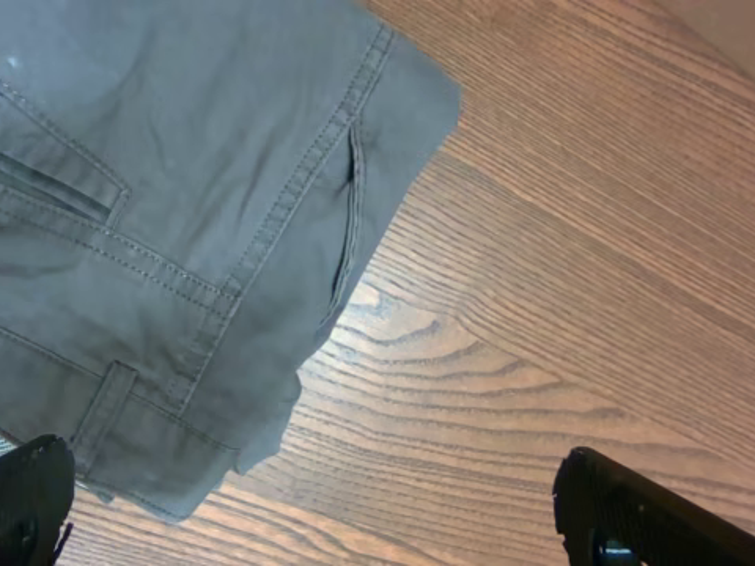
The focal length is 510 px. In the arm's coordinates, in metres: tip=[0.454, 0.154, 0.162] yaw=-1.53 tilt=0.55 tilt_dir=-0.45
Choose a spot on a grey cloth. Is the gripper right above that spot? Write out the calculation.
Grey cloth: pixel (115, 170)
Spot straight below the gripper: (230, 369)
Error right in the image: about -0.048 m
Error up in the image: about 0.083 m
Image right, in the arm's axes = (cos(yaw), sin(yaw)) = (cos(-1.53), sin(-1.53)) = (0.041, -0.999)
Image up, in the arm's axes = (-sin(yaw), cos(yaw)) = (0.999, 0.041)
Move = error right * image right + error up * image up = -0.048 * (0.041, -0.999) + 0.083 * (0.999, 0.041) = (0.081, 0.051) m
New position = tip + move = (0.454, 0.154) + (0.081, 0.051) = (0.535, 0.205) m
Length of the move = sqrt(0.081^2 + 0.051^2) = 0.096 m
Lined up (within 0.02 m)? 0.096 >= 0.02, so no
